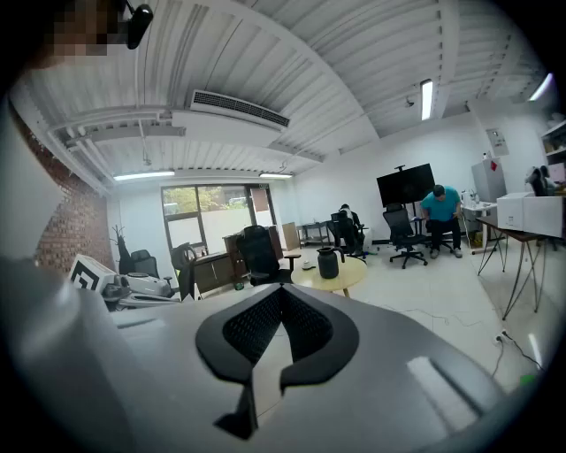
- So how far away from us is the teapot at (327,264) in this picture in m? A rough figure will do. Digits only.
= 0.8
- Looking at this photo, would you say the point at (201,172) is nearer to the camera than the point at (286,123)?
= No
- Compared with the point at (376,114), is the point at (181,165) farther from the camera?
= Yes
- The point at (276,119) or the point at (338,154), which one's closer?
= point at (276,119)
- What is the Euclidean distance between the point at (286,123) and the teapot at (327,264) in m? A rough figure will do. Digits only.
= 2.1
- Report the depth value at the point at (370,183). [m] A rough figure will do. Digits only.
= 3.2
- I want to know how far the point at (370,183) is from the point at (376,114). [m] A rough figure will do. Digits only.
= 1.7
